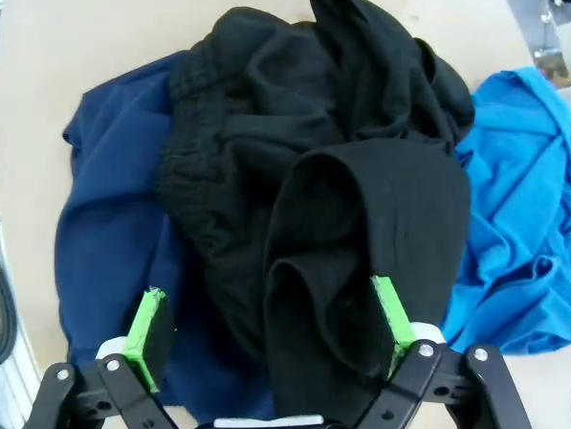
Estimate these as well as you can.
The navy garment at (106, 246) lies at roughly 0.169 m from the camera.
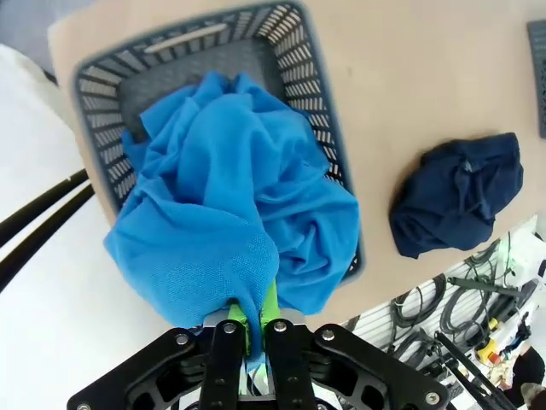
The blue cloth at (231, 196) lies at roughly 0.178 m from the camera.
